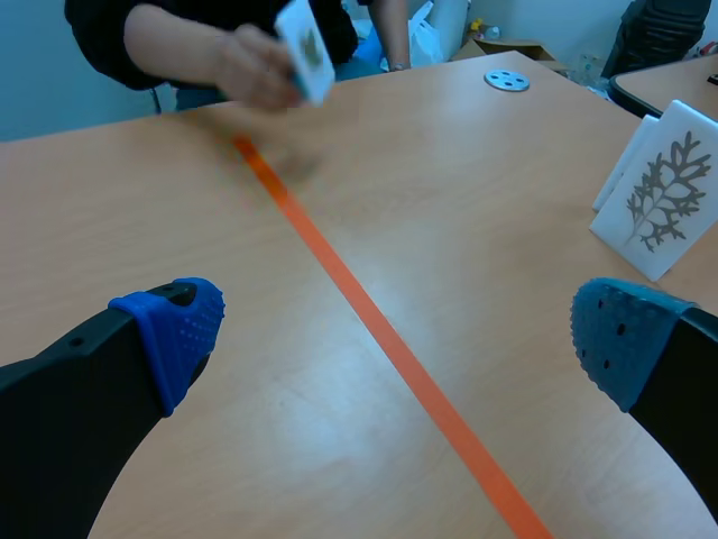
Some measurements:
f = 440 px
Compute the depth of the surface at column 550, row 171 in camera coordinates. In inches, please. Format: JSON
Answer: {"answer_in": 22.4}
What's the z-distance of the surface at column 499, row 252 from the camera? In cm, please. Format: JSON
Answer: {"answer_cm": 45.6}
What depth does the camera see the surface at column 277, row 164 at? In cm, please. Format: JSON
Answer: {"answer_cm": 52.5}
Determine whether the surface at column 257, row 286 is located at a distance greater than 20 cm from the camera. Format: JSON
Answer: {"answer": true}
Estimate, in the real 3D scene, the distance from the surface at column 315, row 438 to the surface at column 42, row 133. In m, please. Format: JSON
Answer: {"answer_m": 0.947}
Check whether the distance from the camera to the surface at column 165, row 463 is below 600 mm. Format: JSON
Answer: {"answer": true}
